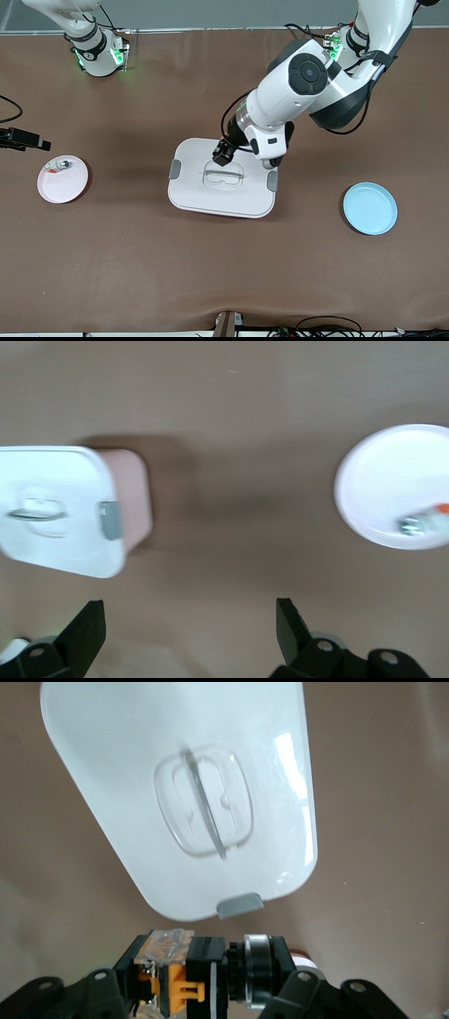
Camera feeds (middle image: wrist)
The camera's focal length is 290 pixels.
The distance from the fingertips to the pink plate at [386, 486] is three hundred ninety-five millimetres.
